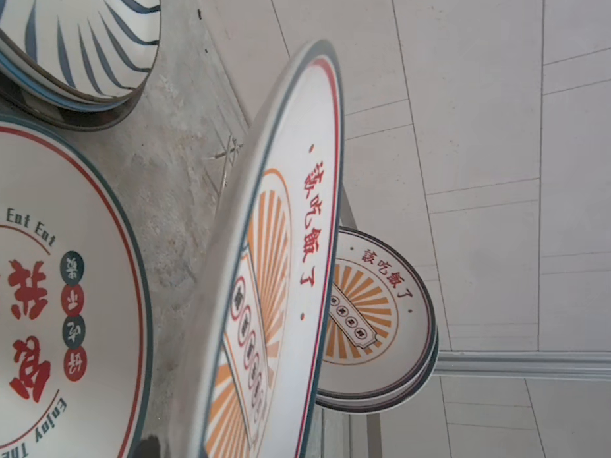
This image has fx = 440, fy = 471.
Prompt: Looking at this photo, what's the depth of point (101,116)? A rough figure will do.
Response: 25 centimetres.

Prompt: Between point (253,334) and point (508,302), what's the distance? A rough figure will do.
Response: 81 centimetres.

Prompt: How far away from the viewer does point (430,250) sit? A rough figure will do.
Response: 82 centimetres.

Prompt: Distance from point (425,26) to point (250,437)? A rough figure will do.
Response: 51 centimetres.

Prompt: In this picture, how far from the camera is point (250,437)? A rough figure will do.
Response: 17 centimetres.

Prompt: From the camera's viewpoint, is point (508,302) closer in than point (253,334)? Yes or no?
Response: No.

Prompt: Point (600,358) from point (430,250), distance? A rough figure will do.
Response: 36 centimetres.

